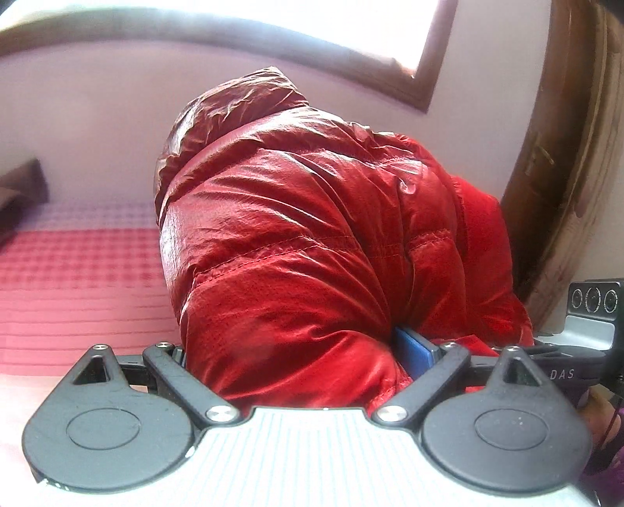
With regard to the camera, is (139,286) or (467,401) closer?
(467,401)

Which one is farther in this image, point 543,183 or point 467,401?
point 543,183

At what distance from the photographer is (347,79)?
0.528 m

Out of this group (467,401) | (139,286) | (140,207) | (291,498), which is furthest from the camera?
(140,207)

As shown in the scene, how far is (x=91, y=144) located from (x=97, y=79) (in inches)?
4.71

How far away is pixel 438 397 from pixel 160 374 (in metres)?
0.082

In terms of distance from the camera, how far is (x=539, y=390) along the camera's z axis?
0.057 m

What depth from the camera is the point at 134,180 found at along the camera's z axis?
446mm

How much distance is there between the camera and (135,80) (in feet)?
1.175

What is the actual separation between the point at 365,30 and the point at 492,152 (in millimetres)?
654

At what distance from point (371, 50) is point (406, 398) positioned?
67.6 centimetres

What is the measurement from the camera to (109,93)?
34.8 centimetres

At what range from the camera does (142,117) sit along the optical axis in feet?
1.302

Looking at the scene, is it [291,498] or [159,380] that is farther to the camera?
[159,380]

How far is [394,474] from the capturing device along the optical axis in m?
0.042

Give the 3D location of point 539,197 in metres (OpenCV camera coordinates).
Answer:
(1.131, -0.304, 1.065)

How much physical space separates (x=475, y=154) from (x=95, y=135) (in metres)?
1.038

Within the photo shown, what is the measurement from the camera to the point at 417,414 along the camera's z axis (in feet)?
0.201

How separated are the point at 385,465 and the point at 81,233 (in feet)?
1.673

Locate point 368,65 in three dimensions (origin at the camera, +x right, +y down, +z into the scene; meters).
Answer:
(0.130, -0.424, 0.523)

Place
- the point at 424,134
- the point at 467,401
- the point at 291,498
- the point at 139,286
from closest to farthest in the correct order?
the point at 291,498 → the point at 467,401 → the point at 139,286 → the point at 424,134

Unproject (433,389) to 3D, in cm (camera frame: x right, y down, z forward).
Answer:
(3.5, 3.7, 7.1)

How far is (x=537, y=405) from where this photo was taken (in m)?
0.051
